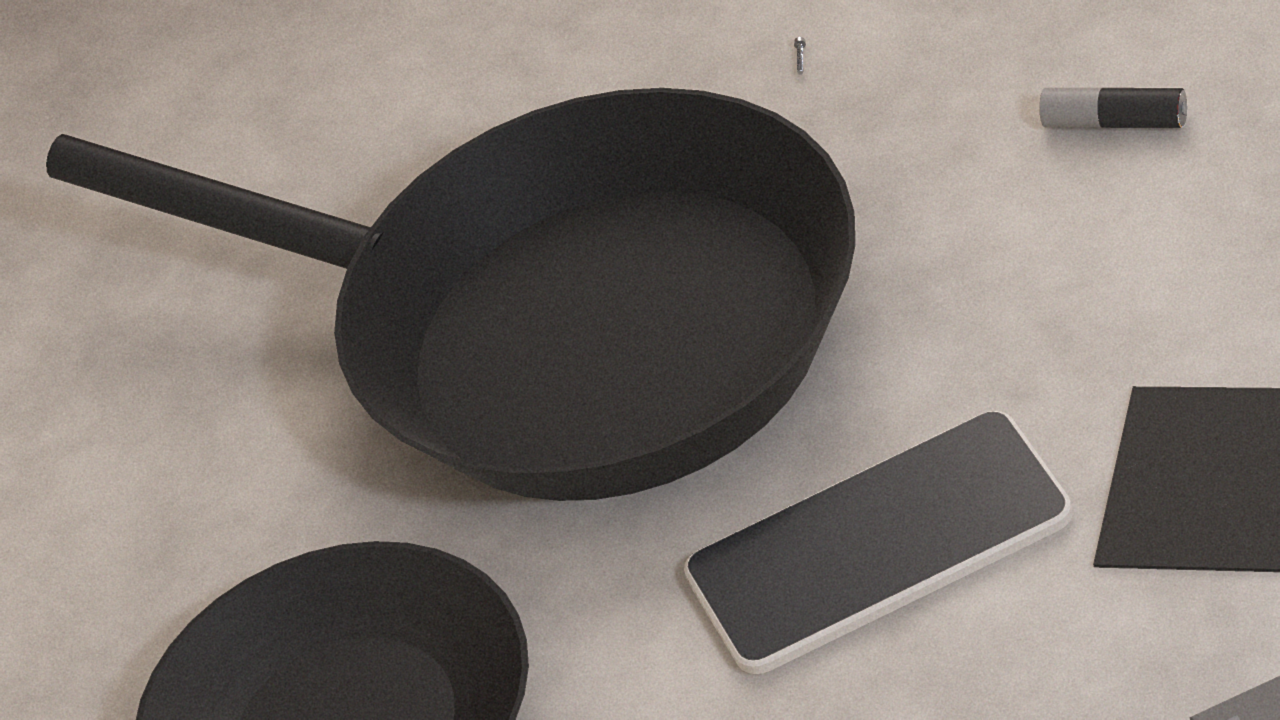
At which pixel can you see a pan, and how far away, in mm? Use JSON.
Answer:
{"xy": [566, 284], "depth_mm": 1960}

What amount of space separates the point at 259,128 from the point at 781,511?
1.352 ft

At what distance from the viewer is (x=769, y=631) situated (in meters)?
1.776

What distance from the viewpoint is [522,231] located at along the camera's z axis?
6.537 ft

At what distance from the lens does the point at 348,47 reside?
2125 millimetres

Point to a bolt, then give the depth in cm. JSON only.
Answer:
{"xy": [799, 46], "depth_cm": 203.6}

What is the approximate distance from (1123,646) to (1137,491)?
8.3 cm

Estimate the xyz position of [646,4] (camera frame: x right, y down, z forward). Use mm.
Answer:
(3, -174, 2092)

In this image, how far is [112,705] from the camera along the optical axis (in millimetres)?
1850

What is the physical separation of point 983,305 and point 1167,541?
17.3 cm

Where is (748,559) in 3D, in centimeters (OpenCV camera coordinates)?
(4.6, 8.5, 180.7)

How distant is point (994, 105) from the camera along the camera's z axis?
197.9cm

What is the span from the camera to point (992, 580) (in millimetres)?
1777

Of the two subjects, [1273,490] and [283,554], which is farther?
[283,554]

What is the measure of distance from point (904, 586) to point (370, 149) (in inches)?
16.78

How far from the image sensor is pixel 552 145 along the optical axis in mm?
1988

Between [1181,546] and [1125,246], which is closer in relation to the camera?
[1181,546]

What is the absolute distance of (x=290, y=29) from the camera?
214.6cm
